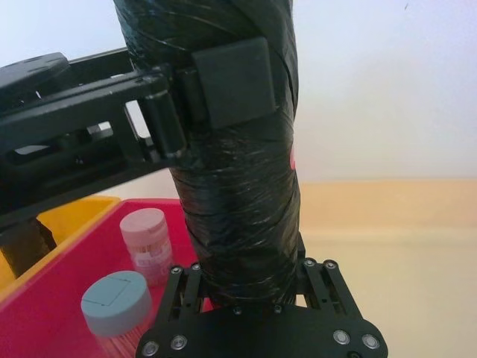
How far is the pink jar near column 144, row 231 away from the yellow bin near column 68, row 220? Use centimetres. 20.7 centimetres.
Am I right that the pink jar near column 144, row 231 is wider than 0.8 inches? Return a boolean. True
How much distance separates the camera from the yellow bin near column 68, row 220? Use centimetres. 44.7 centimetres.
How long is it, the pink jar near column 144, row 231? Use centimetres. 9.0 centimetres.
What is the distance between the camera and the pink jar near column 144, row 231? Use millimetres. 317 millimetres.
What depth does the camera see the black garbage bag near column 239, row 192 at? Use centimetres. 9.4 centimetres.
